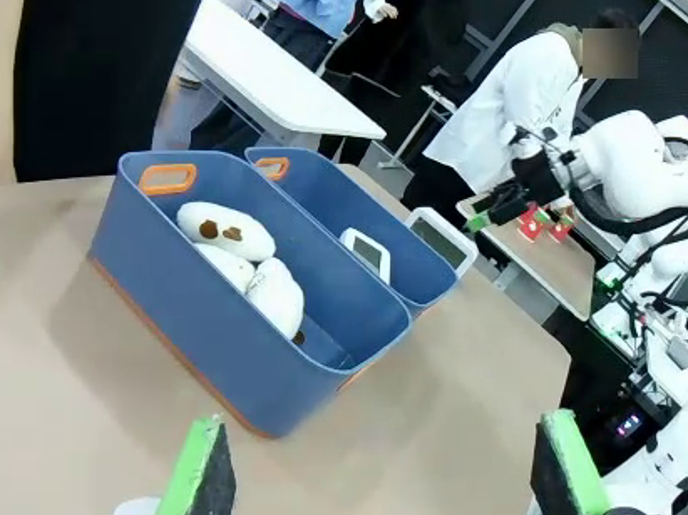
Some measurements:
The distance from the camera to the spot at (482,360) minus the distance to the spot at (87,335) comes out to 0.395 metres.
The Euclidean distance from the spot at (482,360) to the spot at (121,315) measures 0.535 metres.
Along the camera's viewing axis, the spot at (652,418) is 1.992 metres out.
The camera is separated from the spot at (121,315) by 0.497 metres.
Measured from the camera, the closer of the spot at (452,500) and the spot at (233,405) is the spot at (233,405).
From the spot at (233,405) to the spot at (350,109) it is 1.417 metres.
